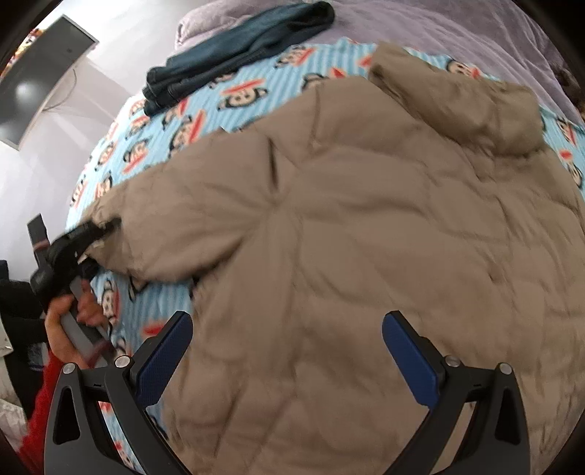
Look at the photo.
**Is the gap between the camera and the spot at (187, 175) smaller than 10 cm?**
Nope

**What's the range from the camera to the spot at (423, 88)?**
~15.3 cm

**Give me the range from the camera to the spot at (316, 425).**
~14.2 cm

**Report the point-to-point distance between the spot at (187, 175) and the spot at (423, 88).**
~28.2 cm

**Say which is more distant from the camera: the spot at (252, 271) or the spot at (440, 264).**
The spot at (252, 271)

**What is the direct line distance between the spot at (316, 425) and the spot at (425, 239)?**
~17.2 cm

**What's the 3D distance the spot at (440, 264) to the spot at (248, 60)?**
~45.3 cm

